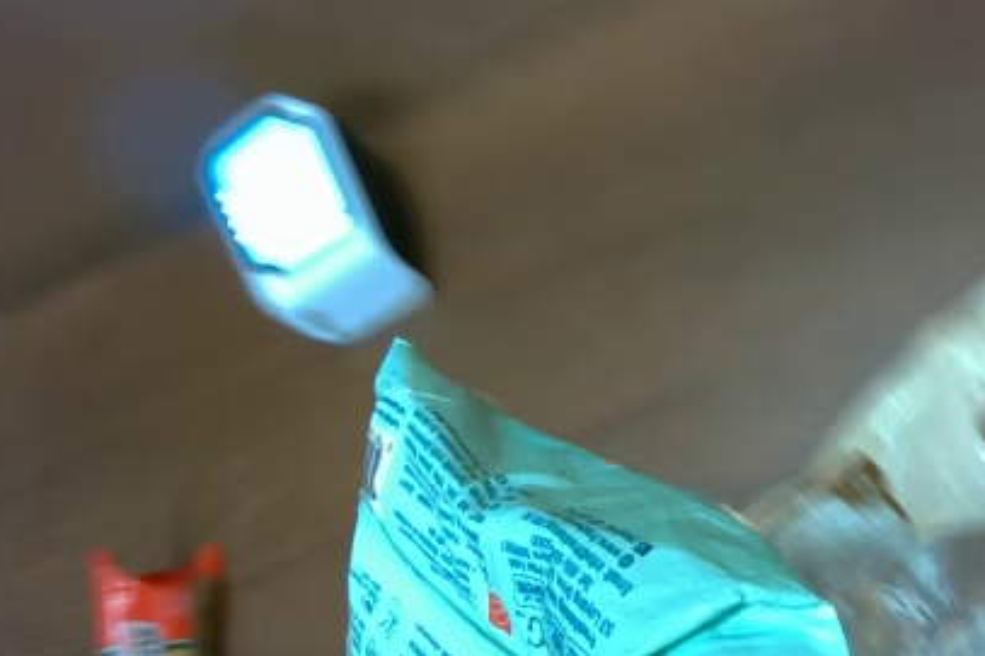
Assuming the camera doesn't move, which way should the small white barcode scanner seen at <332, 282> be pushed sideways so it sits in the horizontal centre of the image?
right

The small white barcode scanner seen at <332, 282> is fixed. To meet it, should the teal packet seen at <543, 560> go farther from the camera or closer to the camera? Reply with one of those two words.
farther

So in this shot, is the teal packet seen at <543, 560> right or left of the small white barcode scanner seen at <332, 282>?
right

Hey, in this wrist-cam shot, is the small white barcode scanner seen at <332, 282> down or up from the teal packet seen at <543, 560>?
up

